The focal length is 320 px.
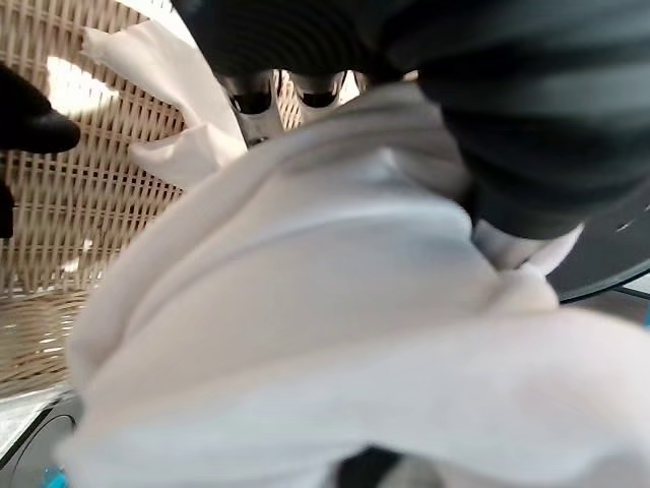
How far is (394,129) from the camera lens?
78mm

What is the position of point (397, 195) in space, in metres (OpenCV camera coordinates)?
(0.015, -0.015, 0.071)

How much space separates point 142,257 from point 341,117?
0.06m

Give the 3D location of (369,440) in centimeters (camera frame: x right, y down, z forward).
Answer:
(0.7, 3.5, 6.2)

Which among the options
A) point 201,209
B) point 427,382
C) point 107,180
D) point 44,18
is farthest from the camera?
point 107,180

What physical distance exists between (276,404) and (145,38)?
0.24 m

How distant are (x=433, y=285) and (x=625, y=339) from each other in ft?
0.12

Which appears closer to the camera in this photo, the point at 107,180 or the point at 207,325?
the point at 207,325

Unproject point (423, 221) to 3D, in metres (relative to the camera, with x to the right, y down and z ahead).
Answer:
(0.020, -0.009, 0.071)

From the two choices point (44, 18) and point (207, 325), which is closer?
point (207, 325)

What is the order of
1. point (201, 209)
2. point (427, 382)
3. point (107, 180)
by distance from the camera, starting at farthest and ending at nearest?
1. point (107, 180)
2. point (201, 209)
3. point (427, 382)

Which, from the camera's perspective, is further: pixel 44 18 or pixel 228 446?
pixel 44 18

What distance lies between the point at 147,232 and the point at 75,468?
54 millimetres

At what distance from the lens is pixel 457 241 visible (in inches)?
2.76

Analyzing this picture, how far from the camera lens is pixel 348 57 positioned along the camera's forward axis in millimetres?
71

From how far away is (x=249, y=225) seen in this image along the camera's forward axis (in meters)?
0.07

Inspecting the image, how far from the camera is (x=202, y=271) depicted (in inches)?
2.92

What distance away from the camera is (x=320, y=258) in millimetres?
70

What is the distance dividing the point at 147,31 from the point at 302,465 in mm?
254

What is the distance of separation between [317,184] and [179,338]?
0.04m

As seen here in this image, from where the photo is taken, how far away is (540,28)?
4.4cm

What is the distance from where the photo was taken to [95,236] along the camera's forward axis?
0.762ft

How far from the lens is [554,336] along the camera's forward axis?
0.06 m
